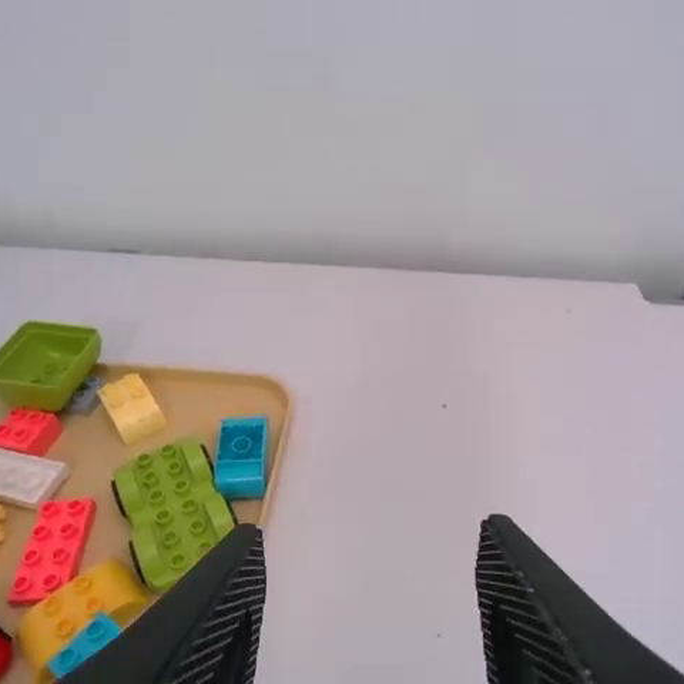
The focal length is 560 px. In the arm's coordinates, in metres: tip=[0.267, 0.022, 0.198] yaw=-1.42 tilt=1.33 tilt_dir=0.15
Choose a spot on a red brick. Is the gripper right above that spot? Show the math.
Red brick: pixel (52, 550)
Where the gripper would land: below the image
Offset right in the image ≈ -0.191 m
Offset up in the image ≈ 0.125 m
Image right, in the arm's axes = (cos(yaw), sin(yaw)) = (cos(-1.42), sin(-1.42)) = (0.150, -0.989)
Image up, in the arm's axes = (-sin(yaw), cos(yaw)) = (0.989, 0.150)
Move = offset right × image right + offset up × image up = -0.191 × (0.150, -0.989) + 0.125 × (0.989, 0.150) = (0.095, 0.208) m
Target = tip + move = (0.267, 0.022) + (0.095, 0.208) = (0.362, 0.230) m
Length of the move = √(0.095² + 0.208²) = 0.229 m
Lined up (within 0.02 m)? 0.229 ≥ 0.02, so no
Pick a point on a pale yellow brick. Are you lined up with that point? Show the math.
Pale yellow brick: pixel (131, 406)
Where the gripper would land: below the image
Offset right in the image ≈ -0.173 m
Offset up in the image ≈ 0.231 m
Image right, in the arm's axes = (cos(yaw), sin(yaw)) = (cos(-1.42), sin(-1.42)) = (0.150, -0.989)
Image up, in the arm's axes = (-sin(yaw), cos(yaw)) = (0.989, 0.150)
Move = offset right × image right + offset up × image up = -0.173 × (0.150, -0.989) + 0.231 × (0.989, 0.150) = (0.203, 0.206) m
Target = tip + move = (0.267, 0.022) + (0.203, 0.206) = (0.470, 0.228) m
Length of the move = √(0.203² + 0.206²) = 0.289 m
Lined up (within 0.02 m)? 0.289 ≥ 0.02, so no
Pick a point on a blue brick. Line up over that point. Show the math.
Blue brick: pixel (241, 456)
Where the gripper would land: below the image
Offset right in the image ≈ -0.086 m
Offset up in the image ≈ 0.187 m
Image right, in the arm's axes = (cos(yaw), sin(yaw)) = (cos(-1.42), sin(-1.42)) = (0.150, -0.989)
Image up, in the arm's axes = (-sin(yaw), cos(yaw)) = (0.989, 0.150)
Move = offset right × image right + offset up × image up = -0.086 × (0.150, -0.989) + 0.187 × (0.989, 0.150) = (0.172, 0.113) m
Target = tip + move = (0.267, 0.022) + (0.172, 0.113) = (0.439, 0.135) m
Length of the move = √(0.172² + 0.113²) = 0.206 m
Lined up to begin with (within 0.02 m)? 0.206 ≥ 0.02, so no
